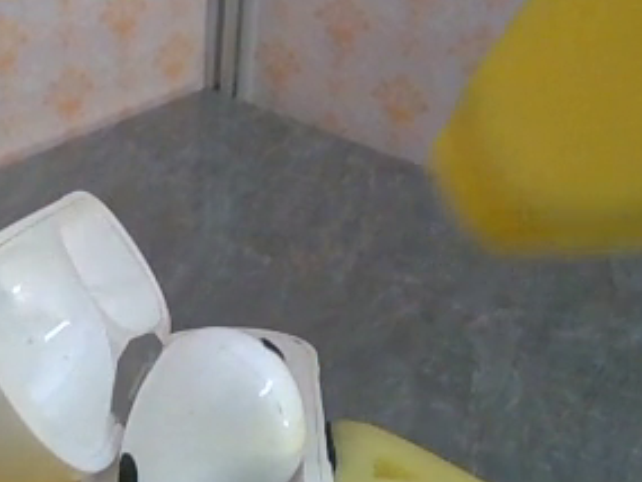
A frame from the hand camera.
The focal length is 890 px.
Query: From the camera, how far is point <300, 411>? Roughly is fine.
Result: It's about 8 cm away.
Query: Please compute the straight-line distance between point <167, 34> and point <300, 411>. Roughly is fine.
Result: Around 83 cm, point to point.
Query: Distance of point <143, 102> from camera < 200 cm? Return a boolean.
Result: True
